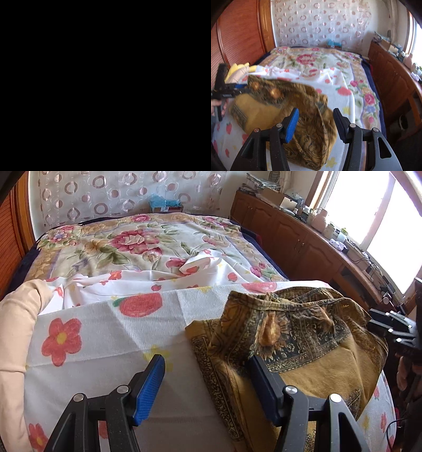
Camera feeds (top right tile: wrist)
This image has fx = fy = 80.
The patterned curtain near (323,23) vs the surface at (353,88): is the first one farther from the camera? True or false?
True.
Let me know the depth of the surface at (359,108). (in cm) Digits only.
49.4
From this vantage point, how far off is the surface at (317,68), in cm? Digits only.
76.4
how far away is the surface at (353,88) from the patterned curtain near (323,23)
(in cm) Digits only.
156.9
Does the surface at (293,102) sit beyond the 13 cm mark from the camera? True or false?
True.
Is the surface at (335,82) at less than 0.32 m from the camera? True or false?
False.
